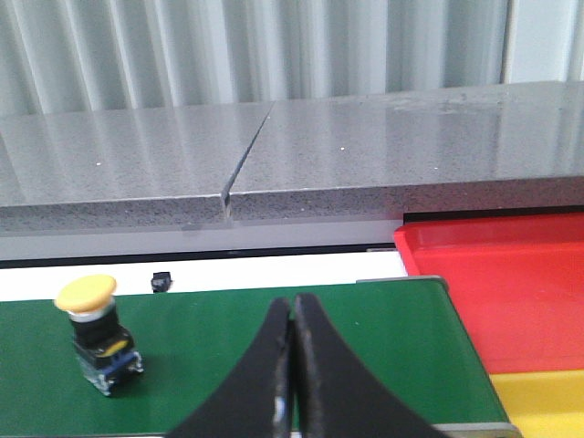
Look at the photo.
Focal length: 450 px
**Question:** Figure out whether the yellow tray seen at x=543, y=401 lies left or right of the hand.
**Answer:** right

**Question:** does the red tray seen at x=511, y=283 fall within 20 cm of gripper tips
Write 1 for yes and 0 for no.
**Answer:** 0

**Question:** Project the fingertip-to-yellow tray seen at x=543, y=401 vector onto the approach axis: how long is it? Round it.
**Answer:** 15 cm in the pointing direction.

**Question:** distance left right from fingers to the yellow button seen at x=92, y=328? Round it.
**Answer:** Approximately 12 cm to the left.

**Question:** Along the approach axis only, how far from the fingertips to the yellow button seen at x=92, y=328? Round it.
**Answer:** I'd say 14 cm.

